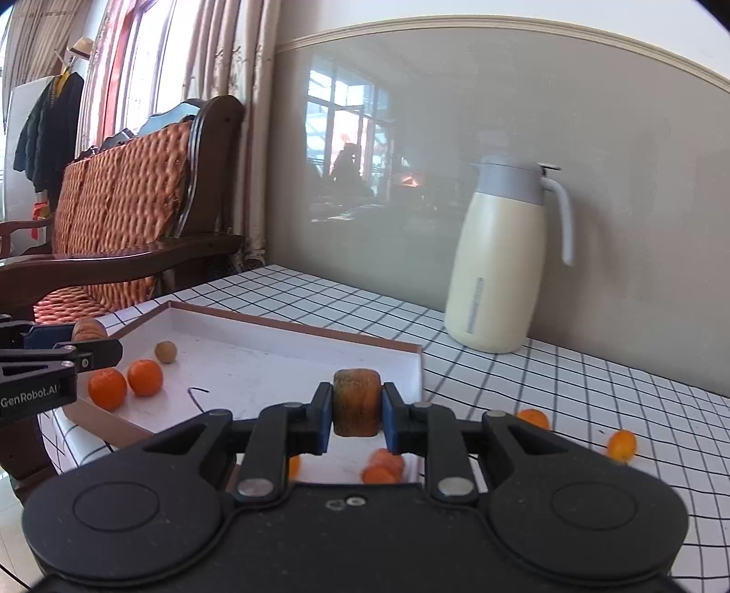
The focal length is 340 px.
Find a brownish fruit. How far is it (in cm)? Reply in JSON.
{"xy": [356, 400], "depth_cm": 12.8}
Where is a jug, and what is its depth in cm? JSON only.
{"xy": [500, 252], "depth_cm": 41.6}
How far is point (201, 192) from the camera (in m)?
0.667
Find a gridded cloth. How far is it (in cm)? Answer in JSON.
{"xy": [589, 398], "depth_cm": 35.8}
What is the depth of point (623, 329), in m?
0.455
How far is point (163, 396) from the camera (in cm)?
30.1
